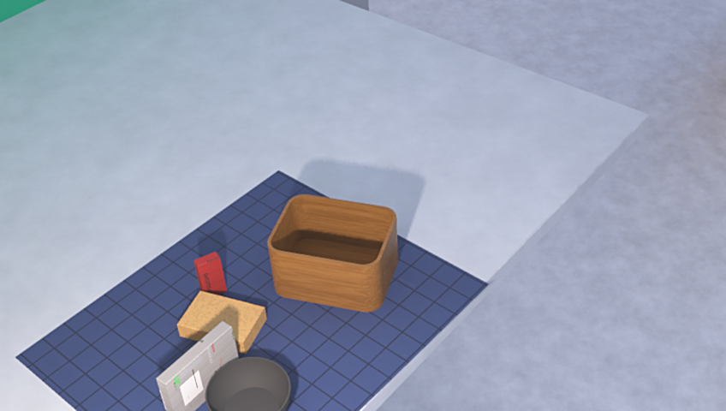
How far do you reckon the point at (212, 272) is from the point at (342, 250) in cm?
~17.6 centimetres
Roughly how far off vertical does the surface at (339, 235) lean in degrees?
~0 degrees
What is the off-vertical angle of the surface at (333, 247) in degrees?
~89 degrees
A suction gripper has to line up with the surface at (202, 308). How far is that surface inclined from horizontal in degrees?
~0 degrees
